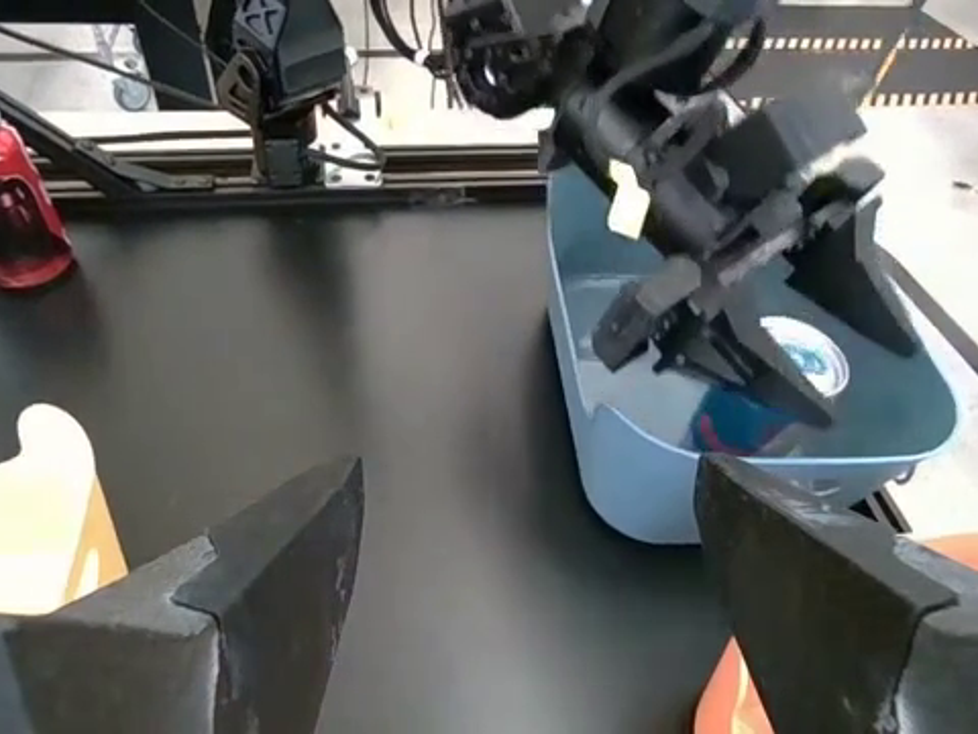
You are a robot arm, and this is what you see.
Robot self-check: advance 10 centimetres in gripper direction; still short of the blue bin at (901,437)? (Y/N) Y
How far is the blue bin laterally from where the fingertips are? Should be 22.2 centimetres to the right.
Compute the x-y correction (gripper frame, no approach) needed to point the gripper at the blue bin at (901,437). It's 22.2 centimetres to the right and 10.1 centimetres down in the gripper's frame.
